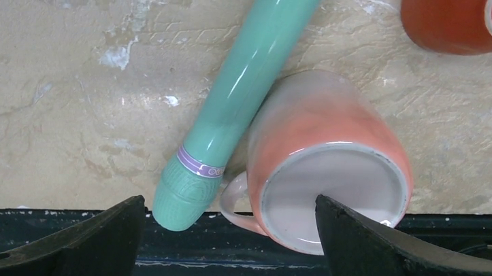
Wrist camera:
1. If you had to nudge the orange cup located at (465, 27) out of the gripper's reach, which direction, left or right, in the camera frame would you nudge it?
right
2. If I want to set a napkin beside the mug located at (325, 149) on the side away from the orange cup located at (465, 27), which side of the mug located at (325, 149) is that in the image, left or right?
left
